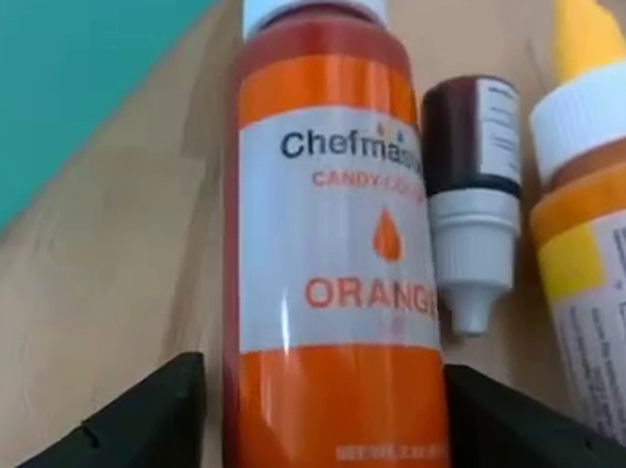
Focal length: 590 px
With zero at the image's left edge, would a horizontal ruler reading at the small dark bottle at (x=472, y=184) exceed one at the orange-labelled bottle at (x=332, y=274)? Yes
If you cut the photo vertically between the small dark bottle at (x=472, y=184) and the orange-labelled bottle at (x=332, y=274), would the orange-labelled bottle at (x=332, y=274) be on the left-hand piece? Yes
